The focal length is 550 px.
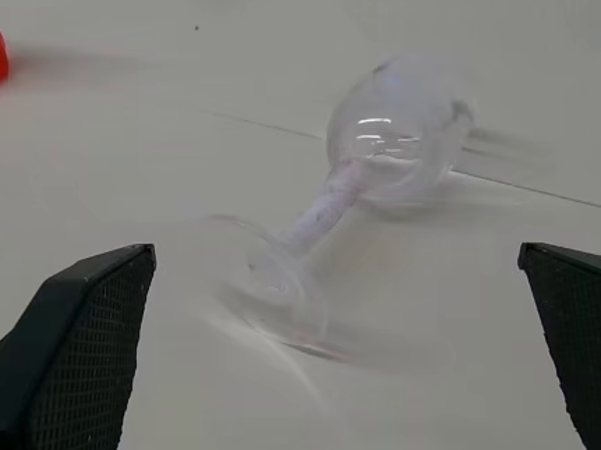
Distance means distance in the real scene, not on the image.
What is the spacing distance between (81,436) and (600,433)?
0.234 feet

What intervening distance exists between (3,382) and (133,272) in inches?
1.35

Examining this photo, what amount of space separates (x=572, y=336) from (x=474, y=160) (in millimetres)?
271

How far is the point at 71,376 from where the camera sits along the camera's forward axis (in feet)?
0.217

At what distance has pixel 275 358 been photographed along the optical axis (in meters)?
0.254

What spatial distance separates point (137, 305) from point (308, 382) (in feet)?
0.537

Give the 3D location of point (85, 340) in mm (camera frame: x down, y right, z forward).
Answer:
(15, -28, 70)

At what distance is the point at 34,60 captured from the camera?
452 millimetres

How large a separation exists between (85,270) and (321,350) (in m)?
0.187

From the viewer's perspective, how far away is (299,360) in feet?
0.830

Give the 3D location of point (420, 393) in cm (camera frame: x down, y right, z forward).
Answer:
(7.1, 5.0, 23.7)

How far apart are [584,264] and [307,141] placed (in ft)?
0.946

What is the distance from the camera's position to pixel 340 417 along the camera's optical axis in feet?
0.762

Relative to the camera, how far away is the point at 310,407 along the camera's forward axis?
0.237 m

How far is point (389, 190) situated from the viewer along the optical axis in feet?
0.992

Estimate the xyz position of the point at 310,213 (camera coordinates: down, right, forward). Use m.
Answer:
(-0.006, 0.004, 0.270)

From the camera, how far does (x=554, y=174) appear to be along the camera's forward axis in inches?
13.18

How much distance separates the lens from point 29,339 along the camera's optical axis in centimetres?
6.5
